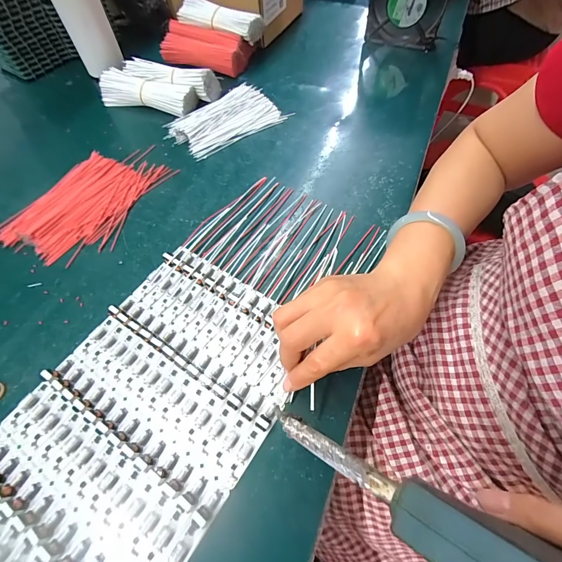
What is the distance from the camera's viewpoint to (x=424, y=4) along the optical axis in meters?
0.499

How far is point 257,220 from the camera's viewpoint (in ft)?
1.253

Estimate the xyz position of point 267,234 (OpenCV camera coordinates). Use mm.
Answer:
(-16, -55, 368)

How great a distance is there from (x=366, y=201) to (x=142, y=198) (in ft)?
0.934

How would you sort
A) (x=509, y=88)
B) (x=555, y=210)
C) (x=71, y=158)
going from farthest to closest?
1. (x=509, y=88)
2. (x=71, y=158)
3. (x=555, y=210)

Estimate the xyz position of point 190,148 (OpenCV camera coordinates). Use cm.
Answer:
(-13.1, -19.0, 45.3)

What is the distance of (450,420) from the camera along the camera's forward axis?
0.297 metres

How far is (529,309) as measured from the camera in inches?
8.16

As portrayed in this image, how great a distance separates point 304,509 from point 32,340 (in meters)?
0.293

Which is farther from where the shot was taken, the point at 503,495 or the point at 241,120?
the point at 241,120

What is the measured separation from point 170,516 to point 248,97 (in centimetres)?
53.3

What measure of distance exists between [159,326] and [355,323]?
0.196m

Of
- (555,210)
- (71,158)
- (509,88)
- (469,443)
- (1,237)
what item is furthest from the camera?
(509,88)

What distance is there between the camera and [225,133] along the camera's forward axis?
46.1 cm

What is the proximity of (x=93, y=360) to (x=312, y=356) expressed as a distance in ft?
0.685

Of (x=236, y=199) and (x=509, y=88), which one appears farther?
(x=509, y=88)

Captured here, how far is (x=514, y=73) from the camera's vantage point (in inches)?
38.96

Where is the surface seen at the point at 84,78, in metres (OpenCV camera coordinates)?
(-0.356, -0.367, 0.569)

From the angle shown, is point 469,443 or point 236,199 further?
point 236,199

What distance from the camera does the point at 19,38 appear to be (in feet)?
1.792

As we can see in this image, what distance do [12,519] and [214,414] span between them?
0.155m

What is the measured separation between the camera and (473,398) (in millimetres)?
282

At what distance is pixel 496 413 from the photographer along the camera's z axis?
0.882ft
